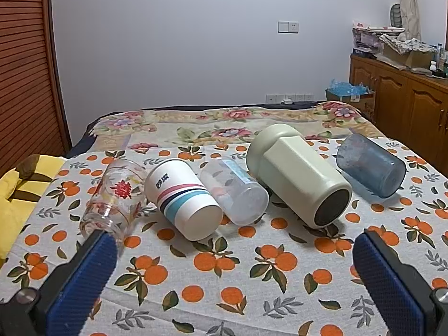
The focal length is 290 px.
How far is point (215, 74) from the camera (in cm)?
227.8
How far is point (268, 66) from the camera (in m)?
2.31
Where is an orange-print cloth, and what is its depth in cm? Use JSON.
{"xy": [238, 291], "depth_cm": 25.8}
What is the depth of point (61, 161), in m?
0.64
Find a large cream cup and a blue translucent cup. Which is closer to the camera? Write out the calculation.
Large cream cup: pixel (298, 182), depth ≈ 33.1 cm
Blue translucent cup: pixel (369, 165), depth ≈ 39.3 cm
Compare the depths: 33.1 < 39.3
Closer: large cream cup
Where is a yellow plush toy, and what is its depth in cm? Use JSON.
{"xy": [1, 210], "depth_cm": 43.0}
